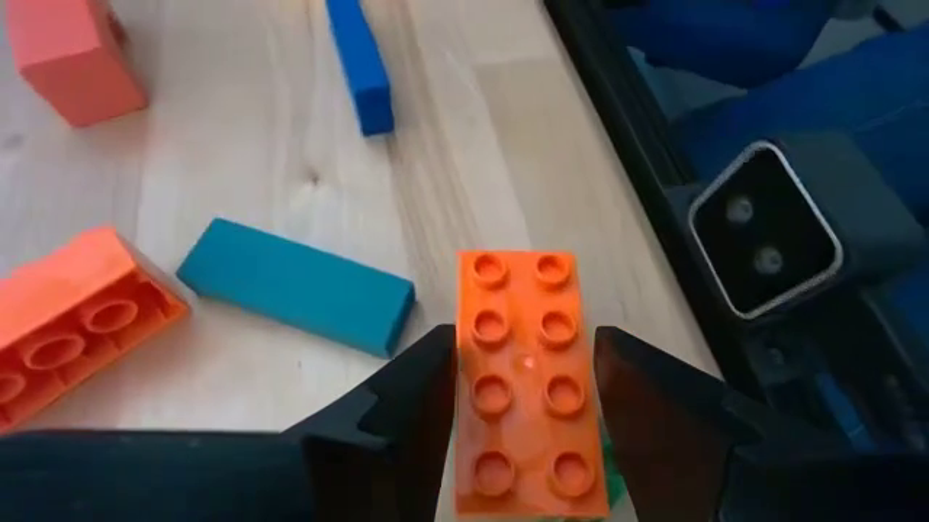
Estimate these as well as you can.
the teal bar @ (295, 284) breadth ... 26 millimeters.
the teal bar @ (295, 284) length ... 73 millimeters.
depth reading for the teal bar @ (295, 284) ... 148 millimeters.
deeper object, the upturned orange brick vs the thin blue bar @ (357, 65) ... The thin blue bar.
